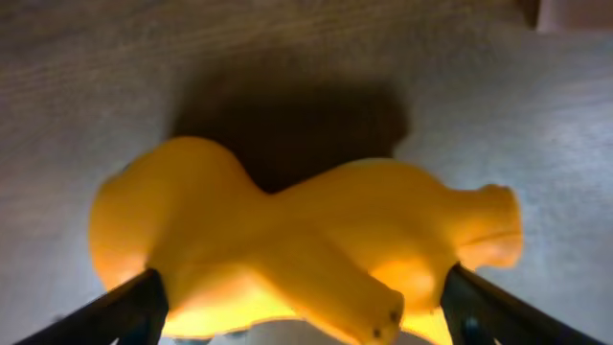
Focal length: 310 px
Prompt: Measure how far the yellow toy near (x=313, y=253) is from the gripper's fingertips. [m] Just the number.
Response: 0.017

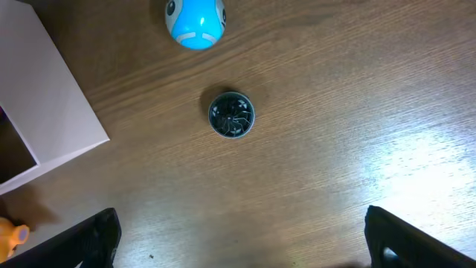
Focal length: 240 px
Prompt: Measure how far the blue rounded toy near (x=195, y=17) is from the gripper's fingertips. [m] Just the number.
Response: 0.191

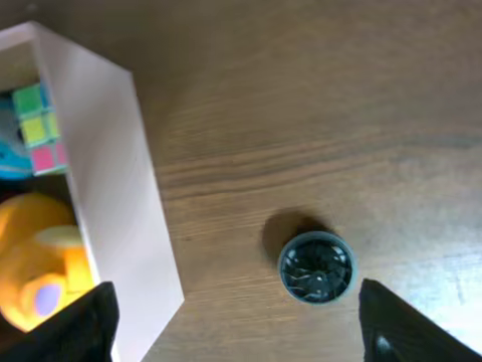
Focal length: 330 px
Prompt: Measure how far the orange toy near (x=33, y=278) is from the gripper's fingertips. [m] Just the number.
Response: 0.123

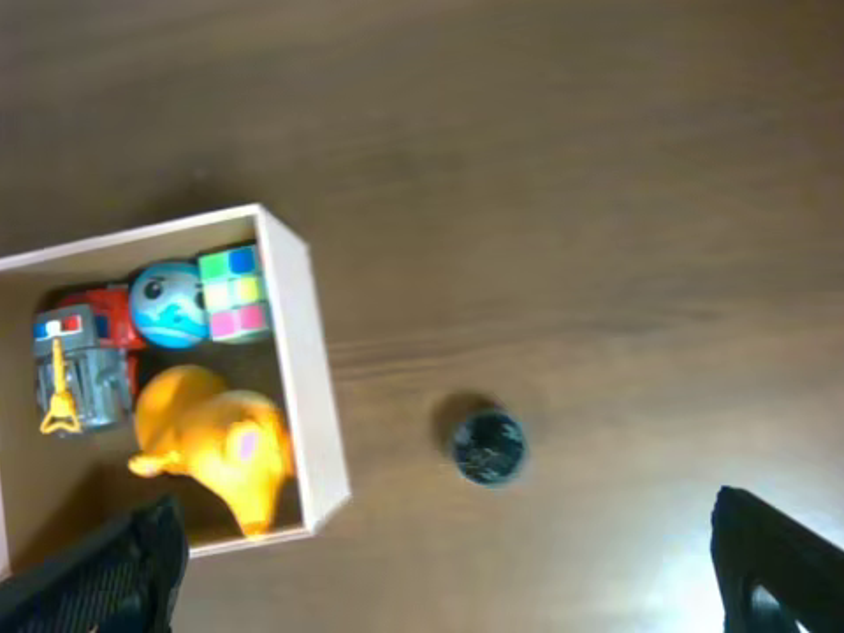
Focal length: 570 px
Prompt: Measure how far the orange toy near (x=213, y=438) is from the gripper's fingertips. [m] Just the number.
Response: 0.248

